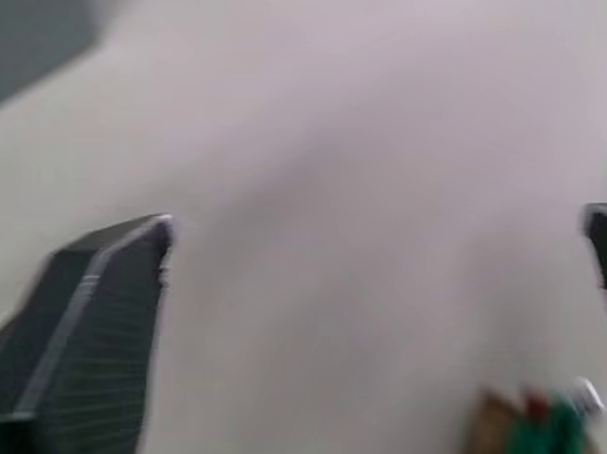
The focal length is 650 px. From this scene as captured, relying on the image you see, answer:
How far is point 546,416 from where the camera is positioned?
127 mm

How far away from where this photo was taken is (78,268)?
76mm

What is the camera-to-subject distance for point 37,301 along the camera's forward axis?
0.234ft

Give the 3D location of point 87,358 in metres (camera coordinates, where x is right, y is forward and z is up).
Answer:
(-0.023, 0.069, -0.014)

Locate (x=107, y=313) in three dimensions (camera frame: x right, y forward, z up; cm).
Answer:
(-2.2, 7.5, -1.0)

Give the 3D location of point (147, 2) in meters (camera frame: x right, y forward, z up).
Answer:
(-0.043, 0.180, 0.062)

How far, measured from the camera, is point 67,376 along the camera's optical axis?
65mm

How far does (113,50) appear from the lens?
172mm

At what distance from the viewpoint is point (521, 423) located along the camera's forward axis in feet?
0.421

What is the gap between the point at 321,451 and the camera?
0.404 feet

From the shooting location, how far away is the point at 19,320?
0.226 ft

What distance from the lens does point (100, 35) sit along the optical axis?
0.573ft
